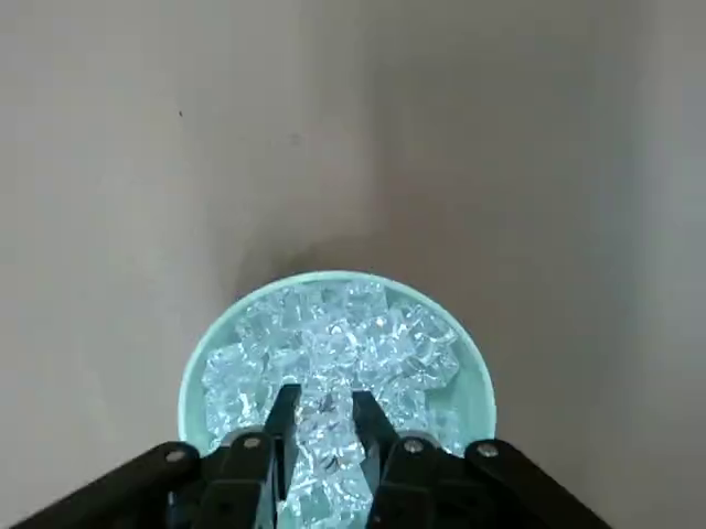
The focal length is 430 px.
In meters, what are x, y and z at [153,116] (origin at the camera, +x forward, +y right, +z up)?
(0.207, -0.098, 0.075)

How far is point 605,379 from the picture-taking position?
0.782ft

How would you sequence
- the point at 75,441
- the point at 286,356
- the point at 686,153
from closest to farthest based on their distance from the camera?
1. the point at 286,356
2. the point at 686,153
3. the point at 75,441

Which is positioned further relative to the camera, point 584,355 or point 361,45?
point 584,355

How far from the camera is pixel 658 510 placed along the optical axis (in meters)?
0.254

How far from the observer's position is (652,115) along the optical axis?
213mm

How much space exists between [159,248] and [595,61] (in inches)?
9.32

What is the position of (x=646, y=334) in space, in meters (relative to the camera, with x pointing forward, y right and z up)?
(0.234, 0.161, -0.035)

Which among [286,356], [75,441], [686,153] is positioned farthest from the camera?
[75,441]

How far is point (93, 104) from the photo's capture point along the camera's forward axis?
20.6 cm

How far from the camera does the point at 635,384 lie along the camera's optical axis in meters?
0.239

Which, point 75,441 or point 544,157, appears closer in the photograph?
point 544,157

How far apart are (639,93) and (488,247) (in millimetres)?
106

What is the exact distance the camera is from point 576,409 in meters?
0.241

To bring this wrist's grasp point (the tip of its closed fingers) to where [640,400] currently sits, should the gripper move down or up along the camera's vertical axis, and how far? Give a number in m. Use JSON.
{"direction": "down", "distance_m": 0.023}

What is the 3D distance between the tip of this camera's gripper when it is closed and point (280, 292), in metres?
0.059

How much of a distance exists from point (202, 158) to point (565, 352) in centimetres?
21.8

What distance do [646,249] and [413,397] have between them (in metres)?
0.148

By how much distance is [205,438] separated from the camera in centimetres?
19.0

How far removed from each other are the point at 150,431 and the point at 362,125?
0.202 m

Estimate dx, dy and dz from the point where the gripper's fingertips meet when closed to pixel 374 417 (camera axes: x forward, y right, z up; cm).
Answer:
(-2.9, 1.4, 0.7)

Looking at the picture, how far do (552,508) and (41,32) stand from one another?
271 mm

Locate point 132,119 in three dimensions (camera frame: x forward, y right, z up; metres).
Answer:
(0.207, -0.108, 0.074)

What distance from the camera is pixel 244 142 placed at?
0.691 feet

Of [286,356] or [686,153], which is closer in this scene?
[286,356]

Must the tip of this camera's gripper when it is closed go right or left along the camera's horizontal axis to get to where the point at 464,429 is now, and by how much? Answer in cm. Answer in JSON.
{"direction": "right", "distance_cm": 5.9}

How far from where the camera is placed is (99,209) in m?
0.215
